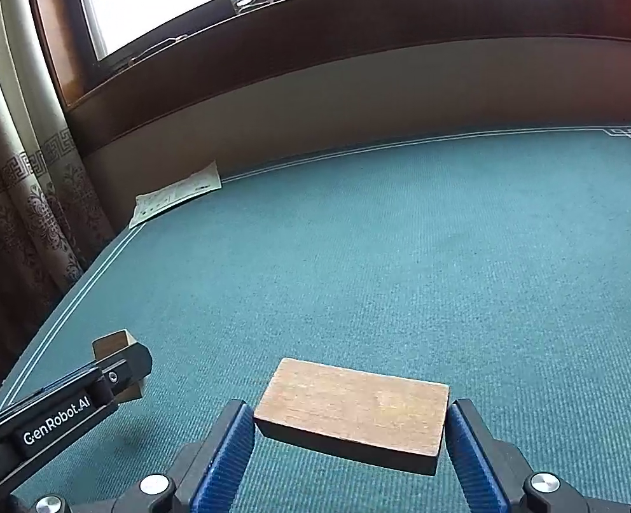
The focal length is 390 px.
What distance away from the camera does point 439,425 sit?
0.332 ft

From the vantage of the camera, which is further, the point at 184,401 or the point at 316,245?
the point at 316,245

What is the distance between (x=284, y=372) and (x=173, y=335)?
0.182 meters

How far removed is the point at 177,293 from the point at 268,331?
124 mm

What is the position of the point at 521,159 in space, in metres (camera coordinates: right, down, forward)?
(0.216, -0.110, 0.369)

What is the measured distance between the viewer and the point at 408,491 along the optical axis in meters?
0.138

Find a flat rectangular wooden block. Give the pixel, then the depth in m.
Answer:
(354,421), 0.108 m

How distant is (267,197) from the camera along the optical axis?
0.451m

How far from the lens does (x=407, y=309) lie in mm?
232

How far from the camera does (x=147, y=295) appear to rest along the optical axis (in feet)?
1.135

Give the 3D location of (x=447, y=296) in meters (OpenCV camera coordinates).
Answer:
(0.081, 0.024, 0.231)

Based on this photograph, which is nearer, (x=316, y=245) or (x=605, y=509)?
(x=605, y=509)

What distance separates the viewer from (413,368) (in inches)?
7.60

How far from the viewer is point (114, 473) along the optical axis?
184mm

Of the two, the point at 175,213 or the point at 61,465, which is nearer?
the point at 61,465

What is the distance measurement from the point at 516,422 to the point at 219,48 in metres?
0.619

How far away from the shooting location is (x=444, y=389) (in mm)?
111
